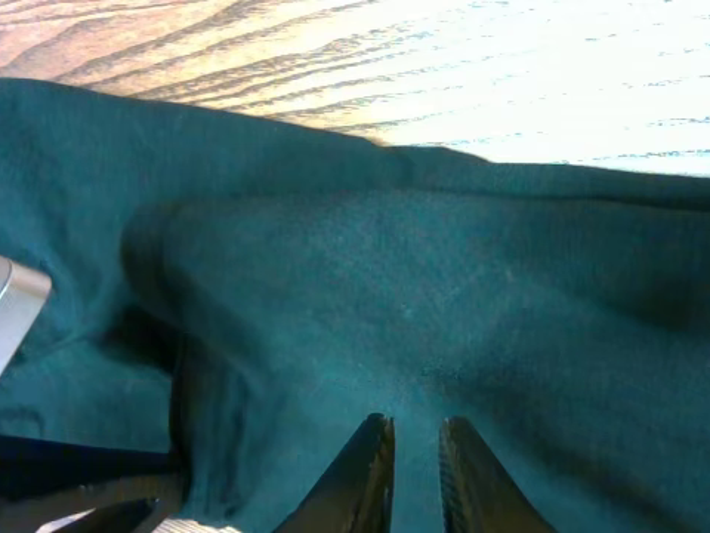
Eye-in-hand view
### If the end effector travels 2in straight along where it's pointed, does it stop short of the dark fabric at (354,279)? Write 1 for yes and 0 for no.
1

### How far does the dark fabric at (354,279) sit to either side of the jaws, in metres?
0.021m to the left.

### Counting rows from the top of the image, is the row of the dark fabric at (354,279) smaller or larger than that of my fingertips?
Smaller.

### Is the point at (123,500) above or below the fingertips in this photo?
Below.

